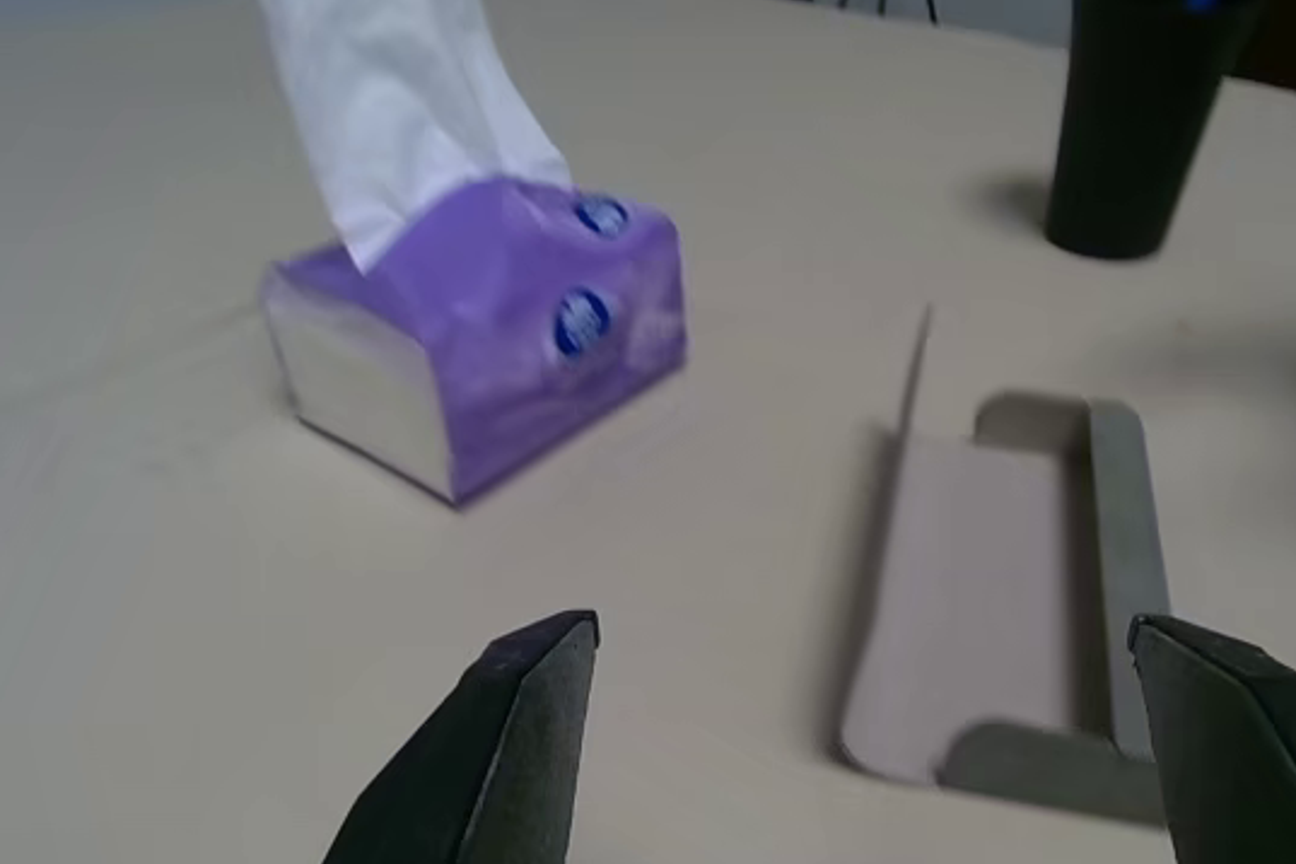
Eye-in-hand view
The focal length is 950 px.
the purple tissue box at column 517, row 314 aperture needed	0.087 meters.
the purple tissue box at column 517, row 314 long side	0.151 meters.
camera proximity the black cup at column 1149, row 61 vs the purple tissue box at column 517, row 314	The purple tissue box.
